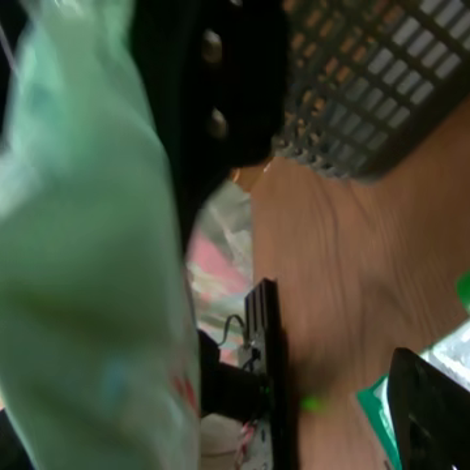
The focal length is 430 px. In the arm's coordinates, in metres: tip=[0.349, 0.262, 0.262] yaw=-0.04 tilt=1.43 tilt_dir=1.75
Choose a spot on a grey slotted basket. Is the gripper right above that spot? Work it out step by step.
Grey slotted basket: at (392, 58)
Going straight down, the gripper lands: right of the image
Offset right in the image ~ 0.041 m, ignoring height (the point only appears left of the landing spot because of the viewpoint)
Offset up in the image ~ 0.411 m
Image right, in the arm's axes = (cos(yaw), sin(yaw)) = (cos(-0.04), sin(-0.04)) = (0.999, -0.040)
Image up, in the arm's axes = (-sin(yaw), cos(yaw)) = (0.040, 0.999)
Move = offset right * image right + offset up * image up = 0.041 * (0.999, -0.040) + 0.411 * (0.040, 0.999) = (0.057, 0.409) m
Target = tip + move = (0.349, 0.262) + (0.057, 0.409) = (0.406, 0.671) m
Distance to move = sqrt(0.057**2 + 0.409**2) = 0.413 m
Lined up (within 0.02 m)? 0.413 >= 0.02, so no
